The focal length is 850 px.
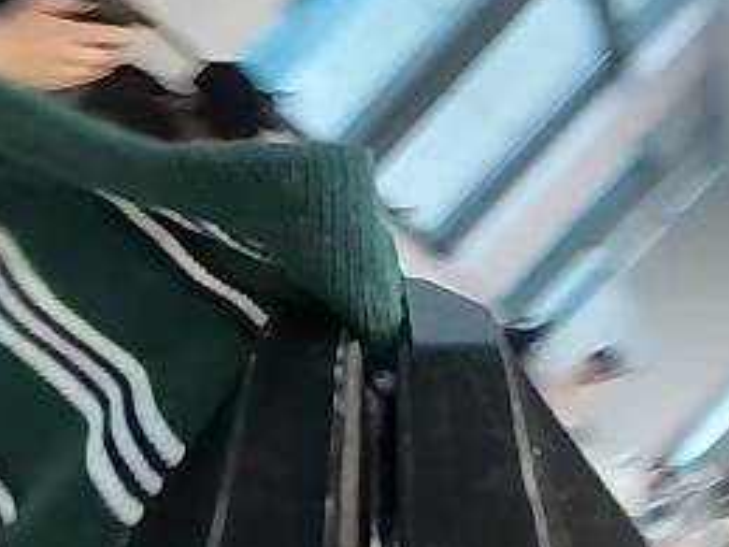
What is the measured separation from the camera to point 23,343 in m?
0.12

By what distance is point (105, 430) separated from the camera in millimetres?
105

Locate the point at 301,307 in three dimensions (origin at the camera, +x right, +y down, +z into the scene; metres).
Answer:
(-0.006, 0.003, 0.086)

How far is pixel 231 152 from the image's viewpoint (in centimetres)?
9.2

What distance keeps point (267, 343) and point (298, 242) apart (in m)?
0.01

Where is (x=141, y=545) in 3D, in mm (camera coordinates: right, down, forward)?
(-16, 20, 61)

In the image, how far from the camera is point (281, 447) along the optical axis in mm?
67

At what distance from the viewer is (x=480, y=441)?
0.220 ft

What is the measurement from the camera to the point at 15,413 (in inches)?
4.65

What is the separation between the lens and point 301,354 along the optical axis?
0.244 ft

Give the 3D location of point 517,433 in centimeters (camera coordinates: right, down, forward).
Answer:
(1.2, 1.3, 6.8)

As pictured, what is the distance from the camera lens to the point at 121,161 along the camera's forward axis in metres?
0.10

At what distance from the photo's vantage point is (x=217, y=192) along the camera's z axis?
0.311 ft
